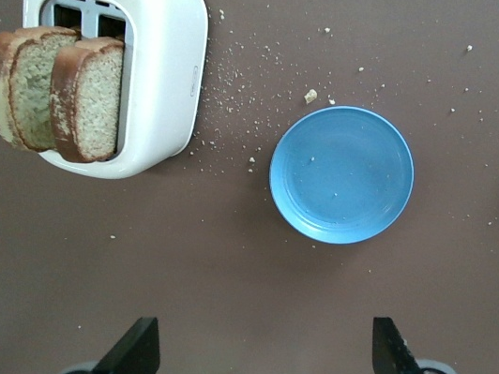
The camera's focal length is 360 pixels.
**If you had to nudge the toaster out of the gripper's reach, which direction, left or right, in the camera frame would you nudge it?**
left

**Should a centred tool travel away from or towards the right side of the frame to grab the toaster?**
away from

